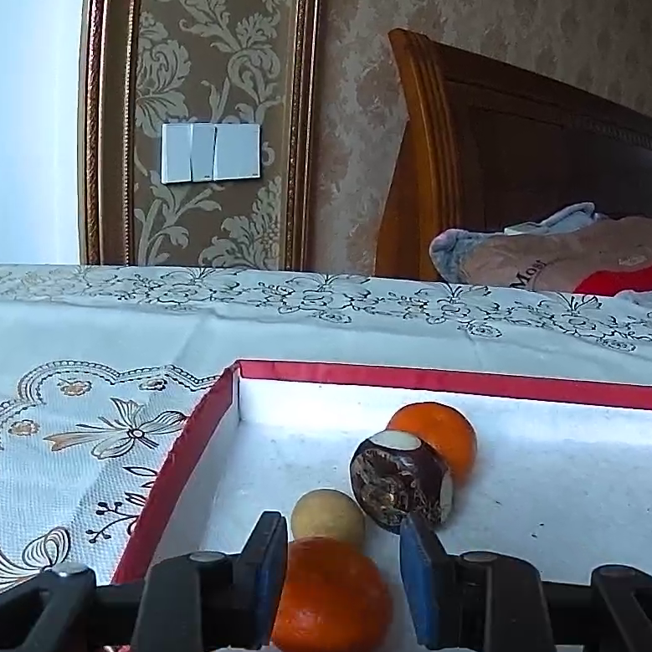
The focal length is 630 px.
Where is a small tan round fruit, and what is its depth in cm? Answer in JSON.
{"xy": [324, 513], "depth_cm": 22.6}
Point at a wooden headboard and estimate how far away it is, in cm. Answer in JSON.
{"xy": [500, 142], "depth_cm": 131.7}
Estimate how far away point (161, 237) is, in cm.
89.8
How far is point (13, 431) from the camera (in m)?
0.30
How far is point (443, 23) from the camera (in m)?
1.22
